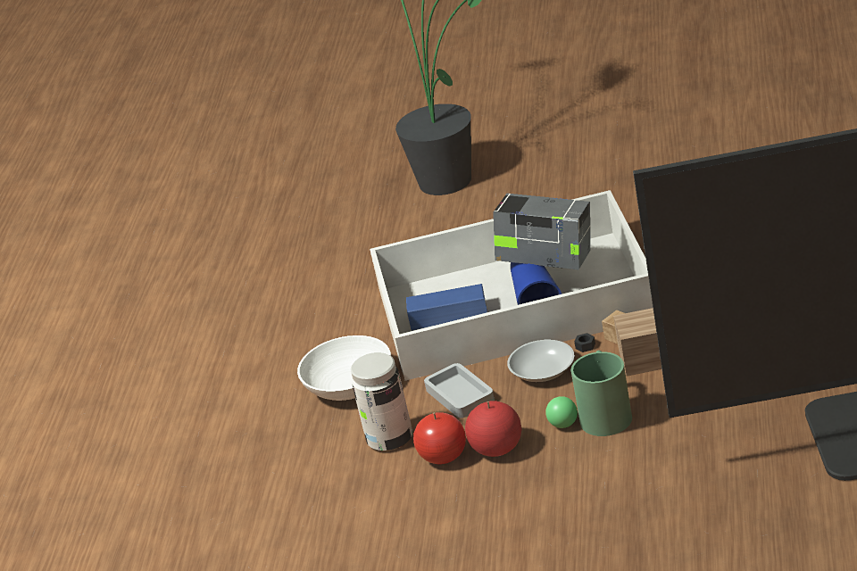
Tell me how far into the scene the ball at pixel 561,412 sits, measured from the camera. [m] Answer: 2.67 m.
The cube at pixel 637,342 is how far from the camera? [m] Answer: 2.74 m.
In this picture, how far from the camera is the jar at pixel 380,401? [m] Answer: 2.67 m.
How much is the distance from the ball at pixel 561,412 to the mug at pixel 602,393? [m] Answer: 0.07 m.
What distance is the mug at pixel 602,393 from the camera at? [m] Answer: 2.62 m.
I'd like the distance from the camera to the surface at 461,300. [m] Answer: 2.94 m.
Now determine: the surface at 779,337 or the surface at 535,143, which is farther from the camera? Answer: The surface at 535,143.
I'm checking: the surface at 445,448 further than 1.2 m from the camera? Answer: Yes.
